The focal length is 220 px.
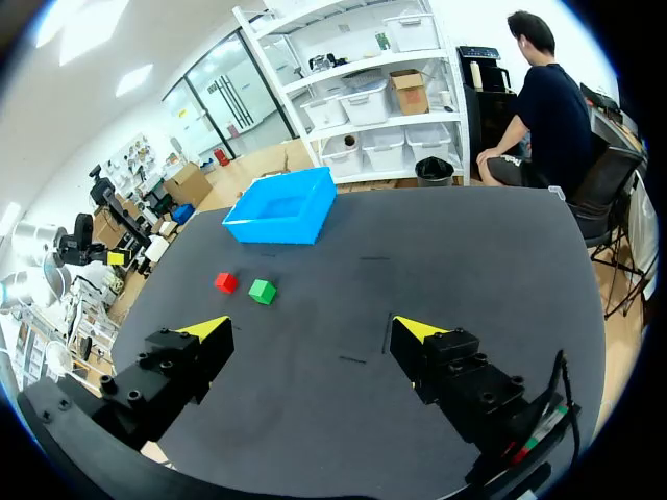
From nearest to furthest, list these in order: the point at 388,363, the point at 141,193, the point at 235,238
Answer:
1. the point at 388,363
2. the point at 235,238
3. the point at 141,193

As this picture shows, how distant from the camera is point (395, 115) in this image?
3.776 ft

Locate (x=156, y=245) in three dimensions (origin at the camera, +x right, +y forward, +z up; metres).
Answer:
(-1.909, 2.052, -0.023)

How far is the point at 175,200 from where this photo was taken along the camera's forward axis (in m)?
2.98

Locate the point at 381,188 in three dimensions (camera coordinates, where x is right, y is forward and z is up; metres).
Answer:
(0.448, 1.548, 0.407)

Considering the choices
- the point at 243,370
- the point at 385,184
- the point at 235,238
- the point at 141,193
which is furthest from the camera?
the point at 141,193

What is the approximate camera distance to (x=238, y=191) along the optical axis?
2574 mm

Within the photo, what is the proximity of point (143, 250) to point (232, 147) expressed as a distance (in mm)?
2533

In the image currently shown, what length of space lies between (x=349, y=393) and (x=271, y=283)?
0.24 m

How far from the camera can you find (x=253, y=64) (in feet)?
8.03

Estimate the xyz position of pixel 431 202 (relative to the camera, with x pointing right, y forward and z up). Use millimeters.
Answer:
(207, 371, 76)

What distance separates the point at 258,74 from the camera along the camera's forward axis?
259.3 cm

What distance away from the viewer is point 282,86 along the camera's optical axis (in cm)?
120.5

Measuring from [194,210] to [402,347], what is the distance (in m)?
3.34

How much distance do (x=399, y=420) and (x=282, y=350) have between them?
18.8 cm

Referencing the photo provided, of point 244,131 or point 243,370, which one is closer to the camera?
point 243,370

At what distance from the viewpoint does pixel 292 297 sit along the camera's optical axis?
35.1cm

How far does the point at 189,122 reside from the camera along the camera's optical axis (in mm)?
3432

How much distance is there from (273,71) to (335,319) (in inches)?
60.58

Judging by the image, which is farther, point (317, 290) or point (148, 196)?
point (148, 196)

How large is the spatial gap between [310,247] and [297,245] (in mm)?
31

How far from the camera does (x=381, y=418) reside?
181 mm

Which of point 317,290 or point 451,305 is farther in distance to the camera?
point 317,290
